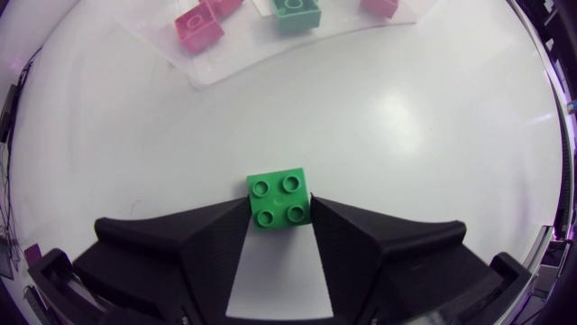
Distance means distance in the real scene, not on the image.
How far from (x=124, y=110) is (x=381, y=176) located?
214 millimetres

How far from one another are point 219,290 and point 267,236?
0.063m

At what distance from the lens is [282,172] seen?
0.364 ft

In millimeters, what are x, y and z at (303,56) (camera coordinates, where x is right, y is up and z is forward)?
(17, 68, 142)

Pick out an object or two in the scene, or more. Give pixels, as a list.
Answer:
- pink brick (197, 25)

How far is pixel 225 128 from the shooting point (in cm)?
13.4

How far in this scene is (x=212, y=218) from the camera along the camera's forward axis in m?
0.061

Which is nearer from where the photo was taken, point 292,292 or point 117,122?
point 292,292

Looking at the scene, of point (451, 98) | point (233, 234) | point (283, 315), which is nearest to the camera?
point (233, 234)

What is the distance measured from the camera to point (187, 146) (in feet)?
0.438

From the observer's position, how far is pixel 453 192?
11.9 cm

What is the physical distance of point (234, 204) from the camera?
0.084 metres

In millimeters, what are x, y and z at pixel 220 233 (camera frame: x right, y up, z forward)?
(-20, -29, 63)

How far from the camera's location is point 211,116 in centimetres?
13.6

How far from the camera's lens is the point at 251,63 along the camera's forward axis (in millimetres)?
141

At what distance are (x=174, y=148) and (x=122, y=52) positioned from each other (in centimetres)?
14.3
